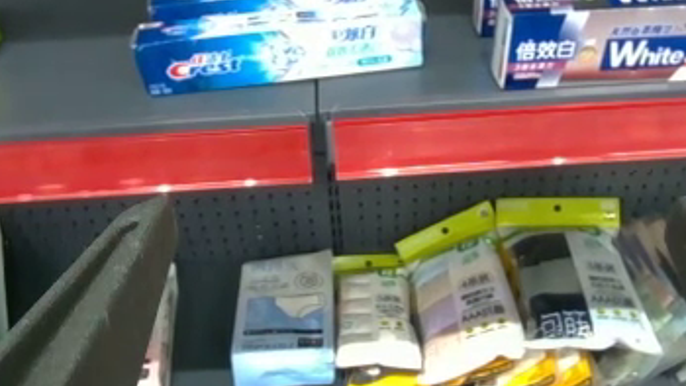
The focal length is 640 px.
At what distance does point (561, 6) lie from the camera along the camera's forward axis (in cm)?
41.7

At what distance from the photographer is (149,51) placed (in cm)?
44.7

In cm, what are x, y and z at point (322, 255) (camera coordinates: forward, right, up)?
(85.1, -2.5, -8.3)

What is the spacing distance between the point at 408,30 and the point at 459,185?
41.6 cm

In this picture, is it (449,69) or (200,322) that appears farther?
(200,322)

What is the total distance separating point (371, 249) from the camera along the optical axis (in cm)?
90.8

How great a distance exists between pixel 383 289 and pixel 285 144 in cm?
43.3

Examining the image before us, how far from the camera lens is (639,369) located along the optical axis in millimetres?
701

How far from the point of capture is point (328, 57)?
465 mm

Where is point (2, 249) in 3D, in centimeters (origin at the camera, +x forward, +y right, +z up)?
(88.7, -45.4, -7.7)

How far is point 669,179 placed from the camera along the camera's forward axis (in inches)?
34.20

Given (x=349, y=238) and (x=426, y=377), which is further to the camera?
(x=349, y=238)

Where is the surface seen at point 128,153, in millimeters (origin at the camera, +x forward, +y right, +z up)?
(433, -139, 25)

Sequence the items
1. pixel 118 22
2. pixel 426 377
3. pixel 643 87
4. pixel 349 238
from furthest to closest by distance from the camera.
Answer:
1. pixel 349 238
2. pixel 426 377
3. pixel 118 22
4. pixel 643 87

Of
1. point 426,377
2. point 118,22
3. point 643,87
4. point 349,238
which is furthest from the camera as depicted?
point 349,238

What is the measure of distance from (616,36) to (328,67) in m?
0.194

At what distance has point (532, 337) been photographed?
2.285ft

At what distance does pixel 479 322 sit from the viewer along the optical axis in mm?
733

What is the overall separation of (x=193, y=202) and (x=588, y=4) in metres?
0.573

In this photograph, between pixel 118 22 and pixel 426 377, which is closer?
pixel 118 22

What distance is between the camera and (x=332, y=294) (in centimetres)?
80.2

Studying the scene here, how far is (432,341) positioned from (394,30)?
1.360 feet

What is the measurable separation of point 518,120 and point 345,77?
12.6 cm
